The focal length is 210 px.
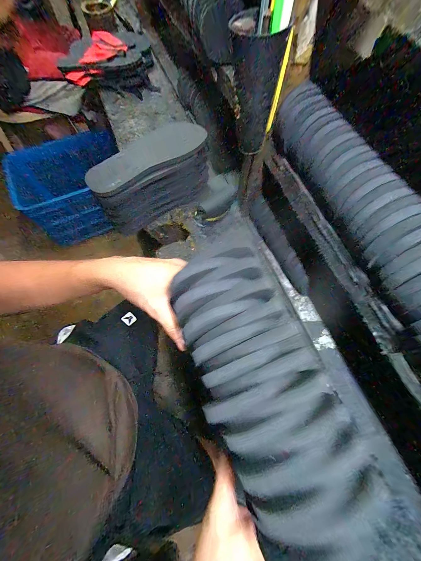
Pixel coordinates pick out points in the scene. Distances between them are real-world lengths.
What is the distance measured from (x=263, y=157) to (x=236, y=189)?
0.091 m

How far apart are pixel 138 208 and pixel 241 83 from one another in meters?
0.308

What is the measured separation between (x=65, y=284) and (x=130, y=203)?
9.90 inches

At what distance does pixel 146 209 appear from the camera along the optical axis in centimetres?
50.0

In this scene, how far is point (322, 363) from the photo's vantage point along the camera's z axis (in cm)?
43.6

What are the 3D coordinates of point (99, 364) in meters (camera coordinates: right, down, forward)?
(-0.253, 0.193, 0.490)

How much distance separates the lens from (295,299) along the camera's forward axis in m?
0.475

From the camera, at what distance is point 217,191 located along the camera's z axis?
0.487 m

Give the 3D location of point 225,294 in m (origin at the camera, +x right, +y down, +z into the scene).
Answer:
(0.040, 0.036, 0.567)

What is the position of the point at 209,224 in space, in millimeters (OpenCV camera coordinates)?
(-3, -143, 549)

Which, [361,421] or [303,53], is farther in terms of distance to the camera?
[361,421]

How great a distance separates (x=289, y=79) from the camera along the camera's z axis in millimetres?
284

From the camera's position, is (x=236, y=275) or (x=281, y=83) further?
(x=236, y=275)

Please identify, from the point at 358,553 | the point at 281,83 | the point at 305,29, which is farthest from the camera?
the point at 358,553

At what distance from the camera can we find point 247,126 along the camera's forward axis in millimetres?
346

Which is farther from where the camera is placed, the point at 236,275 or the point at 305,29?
the point at 236,275

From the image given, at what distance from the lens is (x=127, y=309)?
0.558 metres

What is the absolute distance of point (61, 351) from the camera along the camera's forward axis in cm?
46.0

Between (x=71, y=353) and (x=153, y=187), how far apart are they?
400mm

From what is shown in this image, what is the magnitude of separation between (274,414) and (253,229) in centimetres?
41.8

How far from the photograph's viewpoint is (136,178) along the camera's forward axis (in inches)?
16.34

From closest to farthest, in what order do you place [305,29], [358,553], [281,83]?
[305,29], [281,83], [358,553]

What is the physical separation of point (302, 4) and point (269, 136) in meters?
0.140
